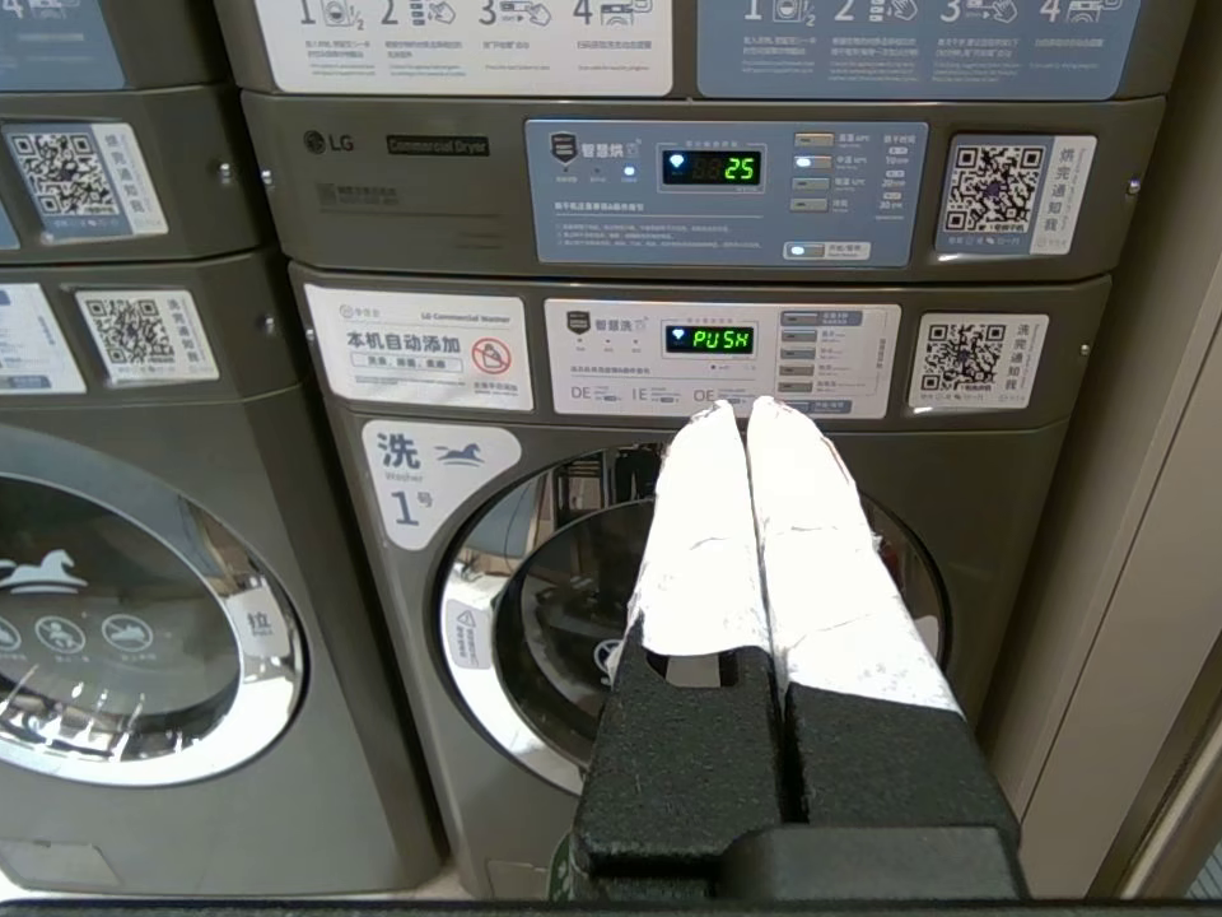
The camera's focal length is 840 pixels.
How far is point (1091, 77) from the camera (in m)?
0.564
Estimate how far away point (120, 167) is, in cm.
64.6
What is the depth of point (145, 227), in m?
0.673
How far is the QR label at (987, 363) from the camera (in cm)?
70.3
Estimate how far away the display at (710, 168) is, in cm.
60.2
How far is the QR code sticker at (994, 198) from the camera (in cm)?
58.8
